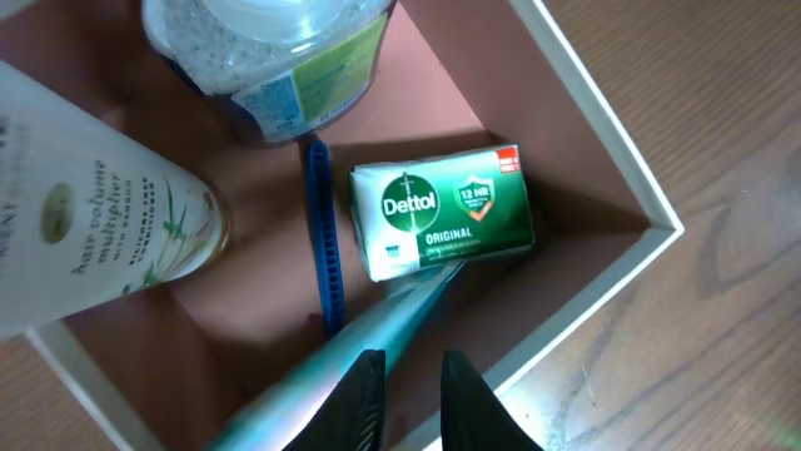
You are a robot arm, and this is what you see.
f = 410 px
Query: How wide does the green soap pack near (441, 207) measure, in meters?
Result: Close to 0.049 meters.
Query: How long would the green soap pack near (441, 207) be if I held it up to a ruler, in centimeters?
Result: It comes to about 8.7 centimeters.
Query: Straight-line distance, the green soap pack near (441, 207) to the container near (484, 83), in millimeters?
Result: roughly 65 millimeters
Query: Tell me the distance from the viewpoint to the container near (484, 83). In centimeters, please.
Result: Roughly 19.9 centimeters from the viewpoint.
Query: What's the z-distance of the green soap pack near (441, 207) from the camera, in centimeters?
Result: The green soap pack near (441, 207) sits about 19.7 centimeters away.
